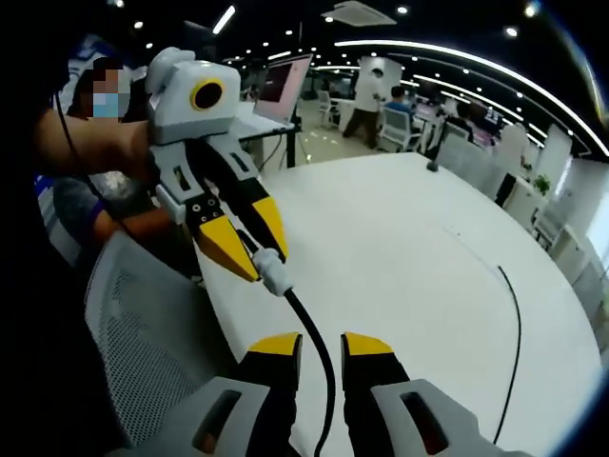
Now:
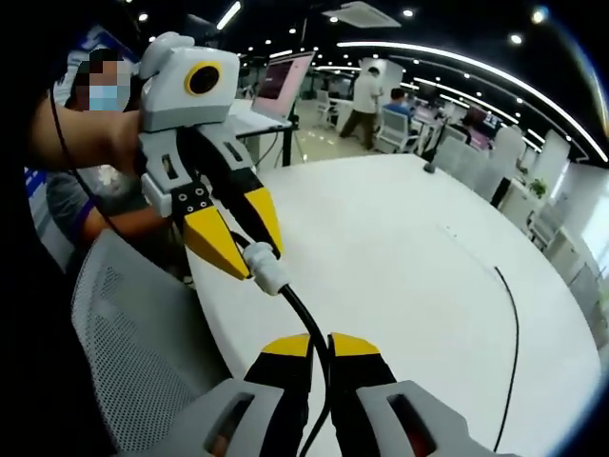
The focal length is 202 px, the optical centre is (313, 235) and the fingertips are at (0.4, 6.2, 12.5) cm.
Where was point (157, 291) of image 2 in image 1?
[167, 290]
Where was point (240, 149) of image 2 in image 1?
[245, 159]
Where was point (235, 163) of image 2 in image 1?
[242, 173]
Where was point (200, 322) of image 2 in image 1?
[209, 319]
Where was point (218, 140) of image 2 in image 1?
[224, 150]
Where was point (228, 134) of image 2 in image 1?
[234, 143]
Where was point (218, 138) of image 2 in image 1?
[224, 149]
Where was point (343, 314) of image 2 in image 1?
[350, 312]
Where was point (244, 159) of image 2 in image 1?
[250, 169]
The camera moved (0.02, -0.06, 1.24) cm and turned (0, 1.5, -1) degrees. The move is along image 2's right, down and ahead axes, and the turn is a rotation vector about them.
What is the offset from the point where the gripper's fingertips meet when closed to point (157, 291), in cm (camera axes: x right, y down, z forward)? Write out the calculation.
In image 1: (167, 290)
Lens distortion: too large to triangulate
Depth ≈ 22.0 cm
Right of the camera ≈ -22.7 cm
Down from the camera ≈ 8.2 cm
Offset = (right, down, depth) − fingertips = (-22.7, 8.2, 22.0) − (0.4, 6.2, 12.5) = (-23.1, 2.0, 9.5) cm
Between the fingers? no
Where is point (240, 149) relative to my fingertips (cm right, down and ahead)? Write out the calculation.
In image 1: (245, 159)
Lens distortion: too large to triangulate
Depth ≈ 14.5 cm
Right of the camera ≈ -5.9 cm
Down from the camera ≈ -7.0 cm
Offset = (right, down, depth) − fingertips = (-5.9, -7.0, 14.5) − (0.4, 6.2, 12.5) = (-6.3, -13.2, 2.0) cm
Between the fingers? no
